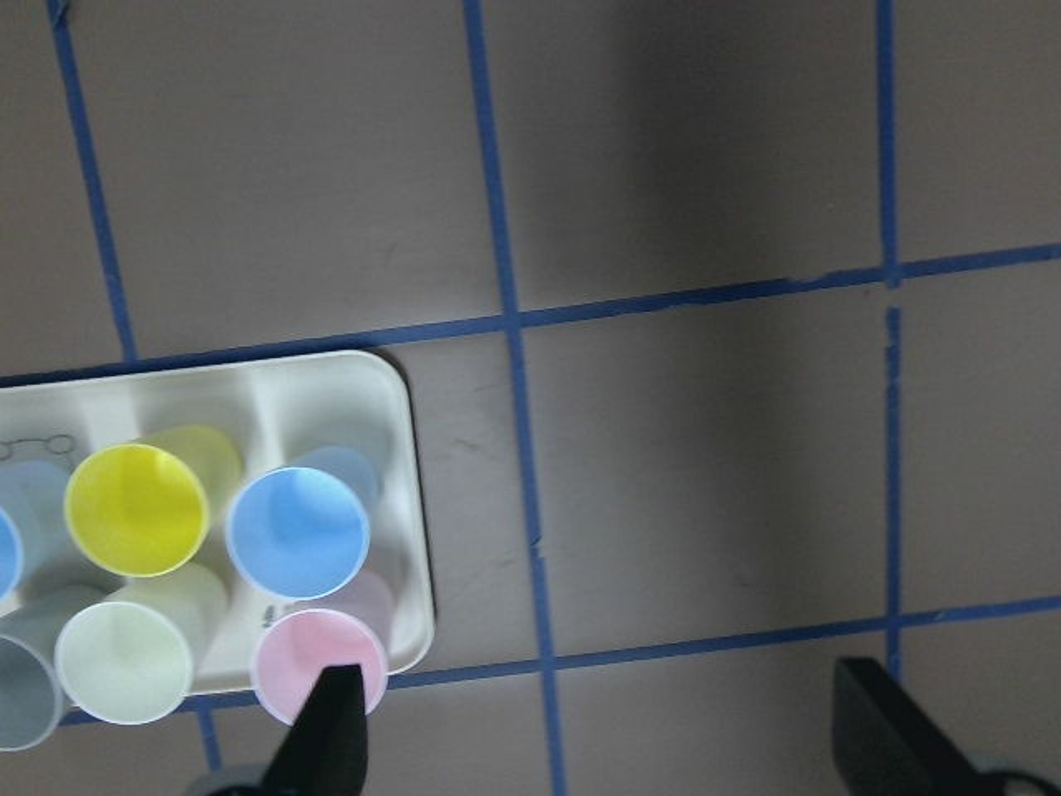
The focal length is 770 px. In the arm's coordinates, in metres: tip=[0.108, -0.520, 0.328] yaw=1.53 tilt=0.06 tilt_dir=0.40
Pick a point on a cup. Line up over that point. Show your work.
Cup: pixel (145, 498)
Where the gripper would land: (544, 402)
Error right in the image ≈ -0.226 m
Error up in the image ≈ -0.036 m
Image right, in the arm's axes = (cos(yaw), sin(yaw)) = (cos(1.53), sin(1.53)) = (0.041, 0.999)
Image up, in the arm's axes = (-sin(yaw), cos(yaw)) = (-0.999, 0.041)
Move = error right · image right + error up · image up = -0.226 · (0.041, 0.999) + (-0.036) · (-0.999, 0.041) = (0.027, -0.227) m
New position = tip + move = (0.108, -0.520) + (0.027, -0.227) = (0.135, -0.747) m
Distance to move = √(0.027² + (-0.227)²) = 0.229 m
Lined up before moving (within 0.02 m)? 0.229 ≥ 0.02, so no
